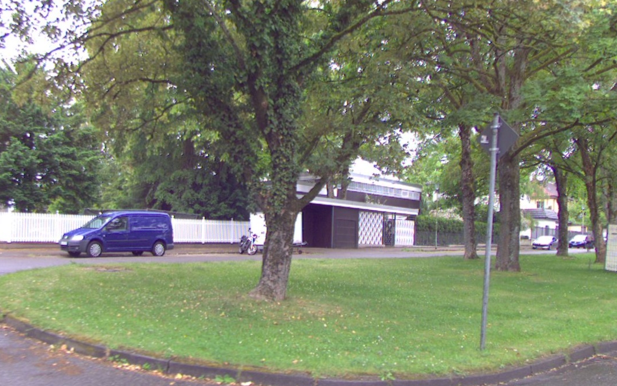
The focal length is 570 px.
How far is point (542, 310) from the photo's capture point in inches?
472

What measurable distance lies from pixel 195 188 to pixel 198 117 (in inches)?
900

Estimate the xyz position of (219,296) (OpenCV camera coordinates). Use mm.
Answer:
(-1601, 1778, 10084)

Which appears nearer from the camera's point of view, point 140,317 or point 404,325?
point 140,317

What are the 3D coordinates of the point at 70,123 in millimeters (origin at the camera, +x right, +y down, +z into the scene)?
(-10772, -3077, 25057)

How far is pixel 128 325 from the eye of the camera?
7.34m

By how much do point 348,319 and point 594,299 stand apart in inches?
302

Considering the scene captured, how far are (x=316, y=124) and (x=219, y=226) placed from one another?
20986mm

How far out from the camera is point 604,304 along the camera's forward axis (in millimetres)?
13223

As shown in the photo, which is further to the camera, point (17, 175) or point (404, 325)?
point (17, 175)

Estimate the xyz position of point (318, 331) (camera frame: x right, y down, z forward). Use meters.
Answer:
(0.13, 1.87, 8.04)

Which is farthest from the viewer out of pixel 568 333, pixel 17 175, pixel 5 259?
pixel 17 175

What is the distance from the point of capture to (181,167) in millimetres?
32124

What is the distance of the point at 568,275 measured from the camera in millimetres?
19415

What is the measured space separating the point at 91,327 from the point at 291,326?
2.94 metres

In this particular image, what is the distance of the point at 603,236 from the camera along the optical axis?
28320 millimetres

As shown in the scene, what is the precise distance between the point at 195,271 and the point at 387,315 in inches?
234

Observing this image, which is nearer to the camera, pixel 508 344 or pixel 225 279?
pixel 508 344

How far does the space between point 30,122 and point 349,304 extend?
1829 cm

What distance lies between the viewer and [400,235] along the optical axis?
48.0 meters

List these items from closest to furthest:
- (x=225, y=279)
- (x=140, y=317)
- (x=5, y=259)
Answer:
1. (x=140, y=317)
2. (x=225, y=279)
3. (x=5, y=259)

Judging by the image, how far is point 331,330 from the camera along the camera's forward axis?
8057mm

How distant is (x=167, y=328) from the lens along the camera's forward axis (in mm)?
7285
